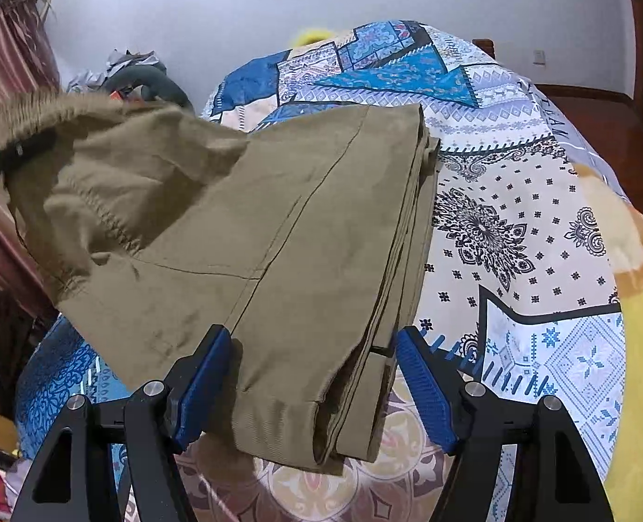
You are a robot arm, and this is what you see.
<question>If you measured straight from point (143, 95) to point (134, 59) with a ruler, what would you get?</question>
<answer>Estimated: 10.9 inches.</answer>
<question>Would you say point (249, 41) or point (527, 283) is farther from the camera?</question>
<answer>I think point (249, 41).</answer>
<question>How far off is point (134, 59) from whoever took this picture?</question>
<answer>Its depth is about 45.0 inches.</answer>
